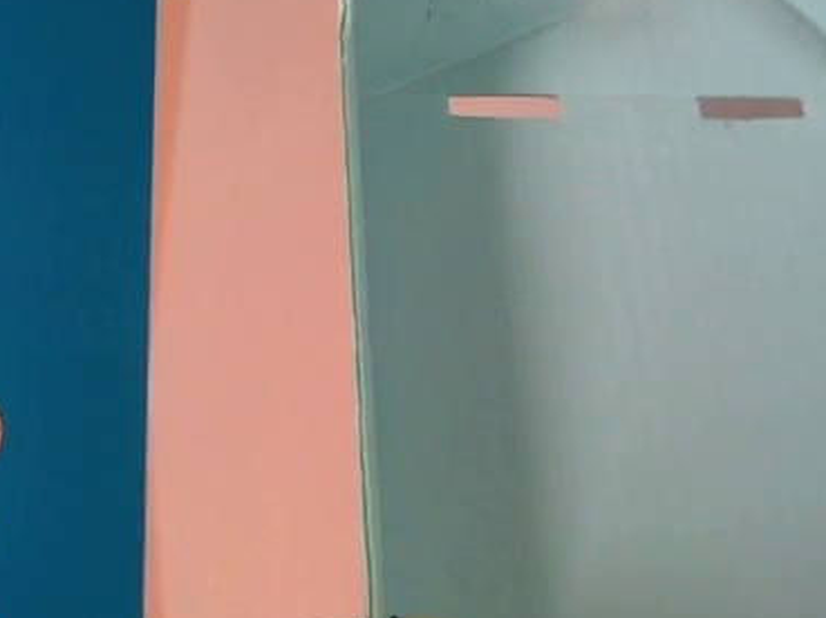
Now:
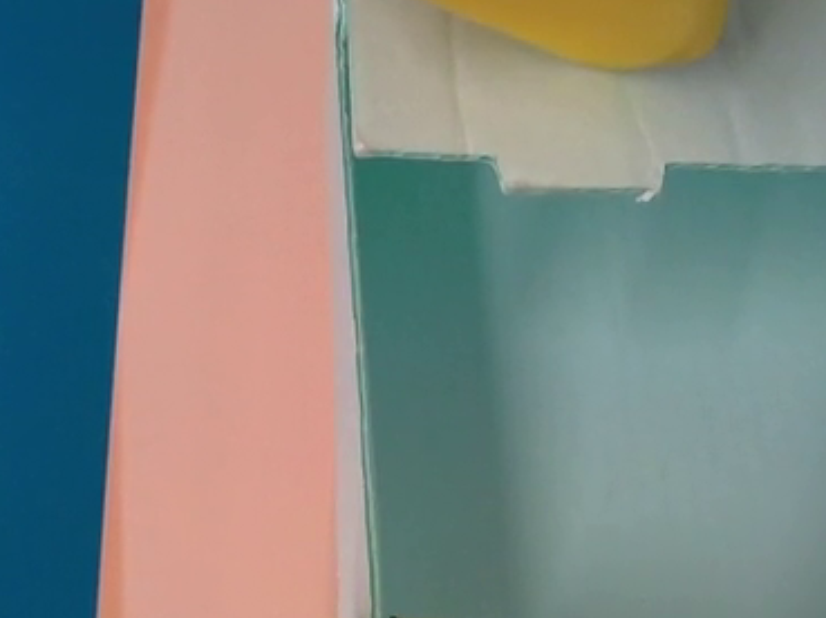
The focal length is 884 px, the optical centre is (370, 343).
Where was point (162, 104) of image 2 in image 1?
[177, 187]
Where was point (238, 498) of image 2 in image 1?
[270, 551]
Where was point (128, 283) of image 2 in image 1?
[155, 356]
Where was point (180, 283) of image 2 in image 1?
[203, 352]
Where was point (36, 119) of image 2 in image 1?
[62, 211]
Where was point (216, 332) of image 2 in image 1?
[239, 396]
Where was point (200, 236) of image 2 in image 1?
[219, 307]
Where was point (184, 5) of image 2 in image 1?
[192, 95]
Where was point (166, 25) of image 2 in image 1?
[176, 115]
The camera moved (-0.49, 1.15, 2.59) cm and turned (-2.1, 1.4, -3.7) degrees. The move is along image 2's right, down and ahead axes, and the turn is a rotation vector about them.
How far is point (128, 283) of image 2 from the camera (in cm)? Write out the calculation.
In image 1: (155, 356)
Lens distortion: small
Without the rotation = (155, 356) rotated by (2.1, -1.4, 3.7) degrees = (133, 309)
Parallax in y = 309 - 283 = 26 px
Pixels from centre = 309 - 343 = -34 px
Depth = (focal length · move down - pixels from centre · move ahead) / parallax = (884 · 1.15 - (-34) · 2.59) / 26 = (1016.6 - (-88.06)) / 26 = 1104.66 / 26 = 42.5 cm
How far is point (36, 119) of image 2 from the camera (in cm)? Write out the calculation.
In image 1: (62, 211)
Lens distortion: small
Without the rotation = (62, 211) rotated by (2.1, -1.4, 3.7) degrees = (46, 156)
Parallax in y = 156 - 119 = 37 px
Pixels from centre = 156 - 343 = -187 px
Depth = (focal length · move down - pixels from centre · move ahead) / parallax = (884 · 1.15 - (-187) · 2.59) / 37 = (1016.6 - (-484.33)) / 37 = 1500.93 / 37 = 40.6 cm
